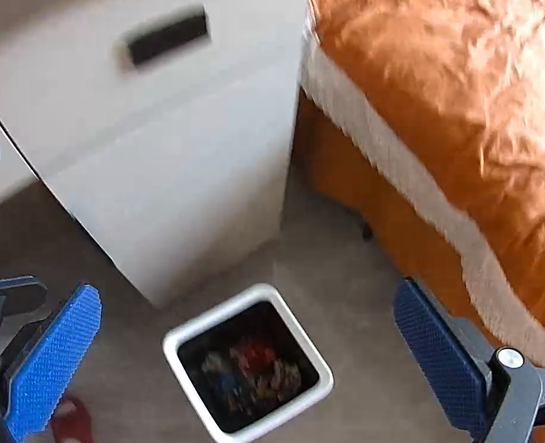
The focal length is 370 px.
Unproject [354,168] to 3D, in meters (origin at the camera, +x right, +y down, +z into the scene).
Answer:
(0.169, -0.107, 0.735)

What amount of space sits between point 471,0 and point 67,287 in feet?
4.207

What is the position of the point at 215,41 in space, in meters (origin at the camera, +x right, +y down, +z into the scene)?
(-0.052, -0.169, 0.311)

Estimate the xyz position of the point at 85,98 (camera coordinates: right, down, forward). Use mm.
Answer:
(-158, -102, 266)

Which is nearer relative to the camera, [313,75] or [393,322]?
[313,75]

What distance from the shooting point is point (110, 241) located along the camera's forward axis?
1.500ft

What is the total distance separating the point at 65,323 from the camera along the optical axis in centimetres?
8.6

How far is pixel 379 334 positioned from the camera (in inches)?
33.57

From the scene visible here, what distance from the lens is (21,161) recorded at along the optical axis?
267 mm

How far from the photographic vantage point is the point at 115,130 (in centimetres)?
32.0

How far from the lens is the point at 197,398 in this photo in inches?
19.91

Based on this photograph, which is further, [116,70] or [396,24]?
[396,24]

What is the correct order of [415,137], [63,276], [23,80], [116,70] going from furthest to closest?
1. [63,276]
2. [415,137]
3. [116,70]
4. [23,80]

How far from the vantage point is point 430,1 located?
63.5 cm

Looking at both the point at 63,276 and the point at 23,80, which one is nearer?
the point at 23,80

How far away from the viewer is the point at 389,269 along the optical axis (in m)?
0.934

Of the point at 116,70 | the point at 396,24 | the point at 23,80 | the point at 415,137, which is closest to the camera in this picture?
the point at 23,80

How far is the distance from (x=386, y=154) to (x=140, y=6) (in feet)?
1.508

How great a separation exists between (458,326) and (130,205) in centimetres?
41.3

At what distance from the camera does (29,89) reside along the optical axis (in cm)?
22.1

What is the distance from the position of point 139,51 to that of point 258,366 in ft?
2.164

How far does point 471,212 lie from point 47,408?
559 millimetres

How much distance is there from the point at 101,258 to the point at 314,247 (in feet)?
1.878
